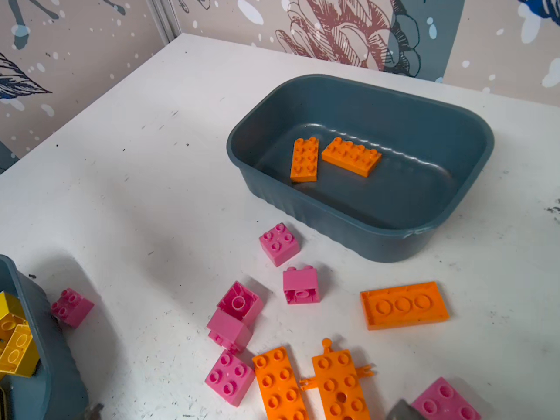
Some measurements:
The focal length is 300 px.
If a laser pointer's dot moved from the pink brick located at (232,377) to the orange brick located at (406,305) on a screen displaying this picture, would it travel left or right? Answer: Right
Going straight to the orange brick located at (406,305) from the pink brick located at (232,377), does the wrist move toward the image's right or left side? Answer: Right
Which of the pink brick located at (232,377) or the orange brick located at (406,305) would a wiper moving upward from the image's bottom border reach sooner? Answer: The pink brick
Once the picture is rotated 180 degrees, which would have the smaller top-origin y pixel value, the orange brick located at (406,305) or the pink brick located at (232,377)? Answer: The pink brick
